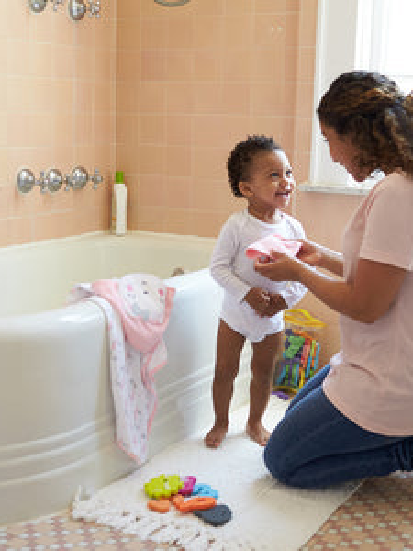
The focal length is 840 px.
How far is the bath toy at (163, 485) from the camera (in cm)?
219.8
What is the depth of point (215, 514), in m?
2.087
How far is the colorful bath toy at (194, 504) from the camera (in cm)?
211.7
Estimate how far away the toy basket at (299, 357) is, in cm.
310.4
